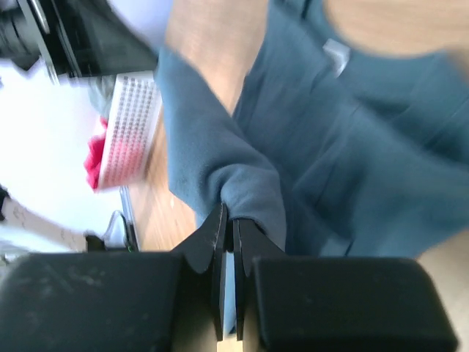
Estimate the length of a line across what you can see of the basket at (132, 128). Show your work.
Actual span ~ 10.7 cm
Opposite edges: (107, 128), (154, 138)
Span in the image = sqrt((154 - 107)**2 + (138 - 128)**2) = 48 px
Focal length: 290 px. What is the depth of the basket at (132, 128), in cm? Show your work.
Distance = focal length * actual span / span in the image = 290 * 10.7 / 48 = 64.6 cm
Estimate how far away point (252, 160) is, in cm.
16.5
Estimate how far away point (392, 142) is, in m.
0.176
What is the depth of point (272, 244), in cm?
9.1
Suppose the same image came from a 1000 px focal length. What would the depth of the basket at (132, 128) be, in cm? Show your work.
Distance = focal length * actual span / span in the image = 1000 * 10.7 / 48 = 222.9 cm
